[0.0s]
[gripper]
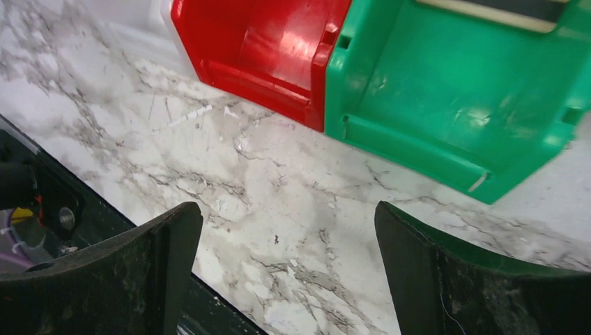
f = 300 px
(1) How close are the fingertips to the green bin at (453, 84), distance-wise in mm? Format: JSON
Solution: {"answer_mm": 158}
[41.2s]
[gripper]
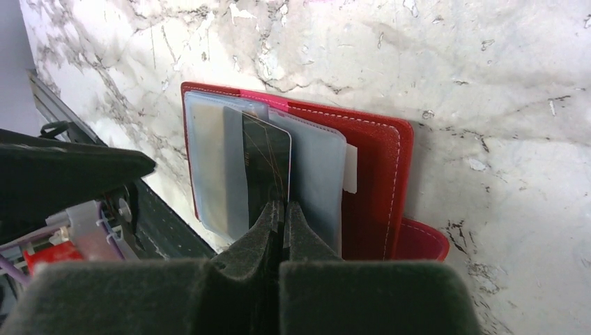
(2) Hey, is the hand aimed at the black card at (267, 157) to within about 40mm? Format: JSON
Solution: {"answer": true}
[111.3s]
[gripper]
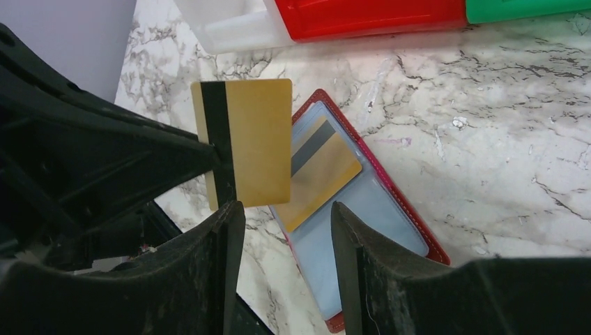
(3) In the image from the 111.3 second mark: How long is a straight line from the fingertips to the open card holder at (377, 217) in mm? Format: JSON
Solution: {"answer_mm": 77}
